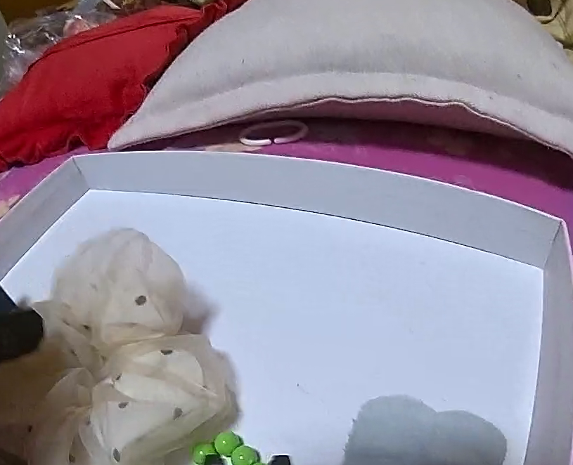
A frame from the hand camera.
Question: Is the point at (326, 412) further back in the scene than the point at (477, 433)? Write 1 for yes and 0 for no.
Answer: 1

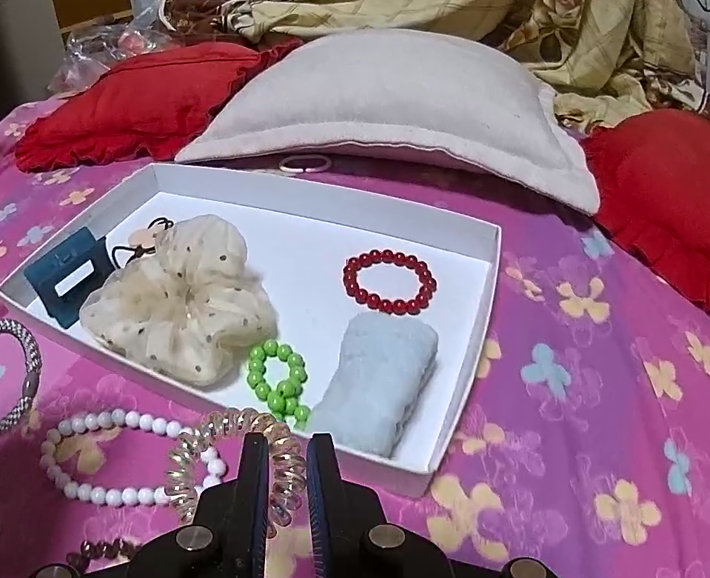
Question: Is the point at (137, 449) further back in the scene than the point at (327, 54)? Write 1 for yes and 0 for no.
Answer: 0

